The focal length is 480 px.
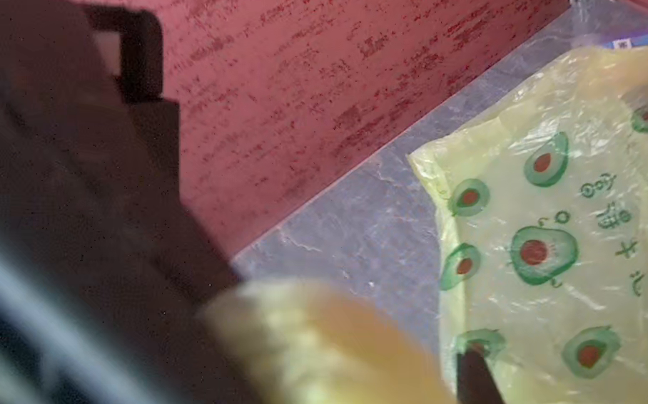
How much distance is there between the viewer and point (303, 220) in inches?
25.82

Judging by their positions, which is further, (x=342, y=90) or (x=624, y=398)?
(x=342, y=90)

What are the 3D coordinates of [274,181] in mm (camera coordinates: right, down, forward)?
(-62, -31, 689)

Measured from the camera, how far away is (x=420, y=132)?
0.639 meters

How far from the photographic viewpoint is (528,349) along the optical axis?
418 mm

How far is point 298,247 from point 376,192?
11.5cm

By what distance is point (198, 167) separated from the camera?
0.635m

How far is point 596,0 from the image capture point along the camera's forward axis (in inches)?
23.92

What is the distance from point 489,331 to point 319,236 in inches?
9.84

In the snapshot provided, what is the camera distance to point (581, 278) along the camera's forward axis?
1.410 feet

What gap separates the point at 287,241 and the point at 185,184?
0.142m

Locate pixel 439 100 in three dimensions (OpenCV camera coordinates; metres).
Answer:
(0.180, -0.146, 0.711)

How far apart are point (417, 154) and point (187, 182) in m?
0.288

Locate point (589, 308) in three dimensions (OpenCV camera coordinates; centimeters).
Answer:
(23.6, 8.8, 41.0)

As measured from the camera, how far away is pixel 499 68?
63.1cm

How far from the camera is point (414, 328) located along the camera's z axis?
1.642 feet

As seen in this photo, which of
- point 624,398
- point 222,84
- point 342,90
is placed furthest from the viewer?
point 342,90

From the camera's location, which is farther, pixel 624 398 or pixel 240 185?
pixel 240 185

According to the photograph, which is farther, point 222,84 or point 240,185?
point 240,185

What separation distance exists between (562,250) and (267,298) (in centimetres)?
47.2

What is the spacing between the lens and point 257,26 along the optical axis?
54.5 cm

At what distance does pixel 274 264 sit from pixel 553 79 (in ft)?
1.312

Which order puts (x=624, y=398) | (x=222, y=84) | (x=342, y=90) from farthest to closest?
(x=342, y=90) > (x=222, y=84) > (x=624, y=398)
